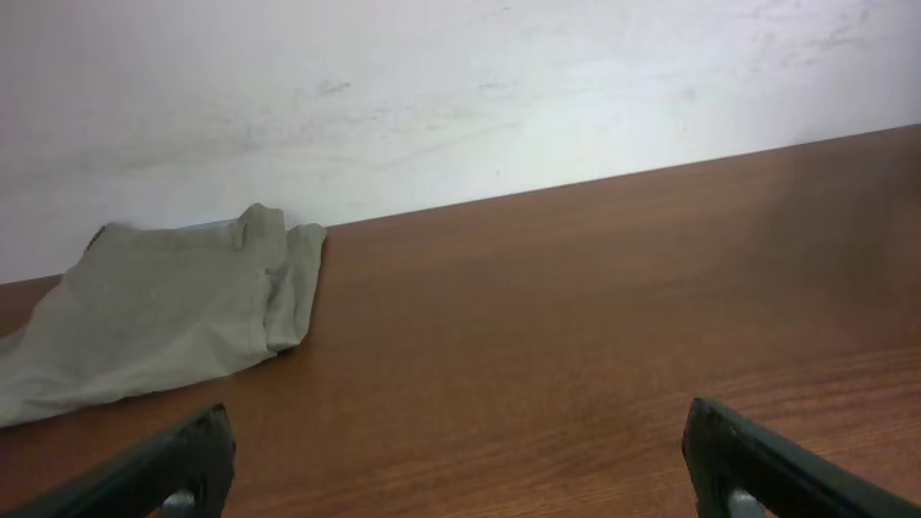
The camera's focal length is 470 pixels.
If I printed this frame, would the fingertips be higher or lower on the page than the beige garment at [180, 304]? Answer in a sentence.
The fingertips are lower in the frame.
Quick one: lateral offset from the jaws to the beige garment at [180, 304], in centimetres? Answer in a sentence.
To line the gripper up with the beige garment at [180, 304], it needs to move 26.1 centimetres to the left.
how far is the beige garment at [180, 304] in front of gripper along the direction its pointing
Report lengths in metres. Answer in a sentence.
Counting only the direction the gripper points, the beige garment at [180, 304] is ahead of the jaw tips by 0.296 metres.
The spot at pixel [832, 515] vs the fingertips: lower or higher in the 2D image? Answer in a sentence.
In the 2D image, the spot at pixel [832, 515] appears lower than the fingertips.
